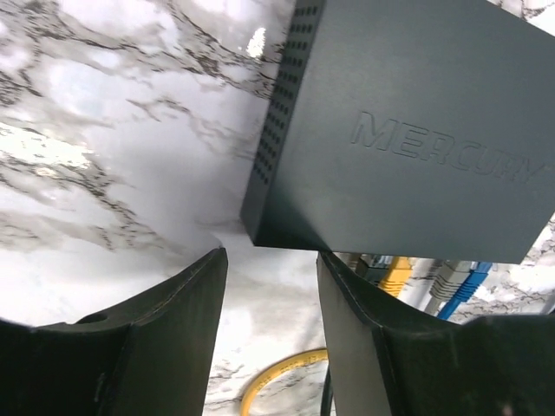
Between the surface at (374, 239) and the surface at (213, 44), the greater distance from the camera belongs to the surface at (374, 239).
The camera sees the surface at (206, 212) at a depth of 14 cm.
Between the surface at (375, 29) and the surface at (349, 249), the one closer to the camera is the surface at (375, 29).
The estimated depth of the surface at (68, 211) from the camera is 12 cm.
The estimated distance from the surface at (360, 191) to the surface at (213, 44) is 7 cm.
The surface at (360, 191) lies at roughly 13 cm from the camera.
